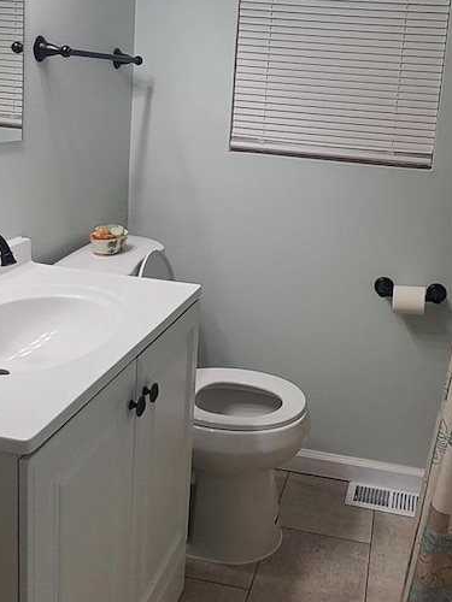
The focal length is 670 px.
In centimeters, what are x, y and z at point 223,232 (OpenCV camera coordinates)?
(-1, -25, 244)

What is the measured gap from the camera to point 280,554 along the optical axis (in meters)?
2.19

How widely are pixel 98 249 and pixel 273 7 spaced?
1.01 m

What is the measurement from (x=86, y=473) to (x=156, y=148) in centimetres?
147

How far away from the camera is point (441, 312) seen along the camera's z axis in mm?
2307

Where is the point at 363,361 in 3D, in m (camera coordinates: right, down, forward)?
(0.50, 0.22, 2.43)

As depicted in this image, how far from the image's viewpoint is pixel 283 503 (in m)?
2.43

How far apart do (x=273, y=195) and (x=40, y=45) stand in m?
0.94

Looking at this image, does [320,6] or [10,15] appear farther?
[320,6]

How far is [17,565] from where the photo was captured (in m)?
1.09

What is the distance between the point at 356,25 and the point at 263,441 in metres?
1.37

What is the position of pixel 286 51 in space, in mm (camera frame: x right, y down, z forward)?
(206, -861, 2211)

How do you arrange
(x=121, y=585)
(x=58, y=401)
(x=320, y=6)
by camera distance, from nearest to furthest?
(x=58, y=401) < (x=121, y=585) < (x=320, y=6)

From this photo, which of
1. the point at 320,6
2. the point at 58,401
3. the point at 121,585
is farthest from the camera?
the point at 320,6

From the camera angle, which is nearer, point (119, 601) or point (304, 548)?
point (119, 601)

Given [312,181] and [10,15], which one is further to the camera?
[312,181]

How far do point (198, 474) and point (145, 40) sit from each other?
1483 mm

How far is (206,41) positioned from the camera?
7.43 ft

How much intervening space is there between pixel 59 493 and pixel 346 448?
62.4 inches

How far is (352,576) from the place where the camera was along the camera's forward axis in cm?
210

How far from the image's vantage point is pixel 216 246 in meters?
2.46

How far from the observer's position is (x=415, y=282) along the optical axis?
2.30 m

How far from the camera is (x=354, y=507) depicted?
241 cm
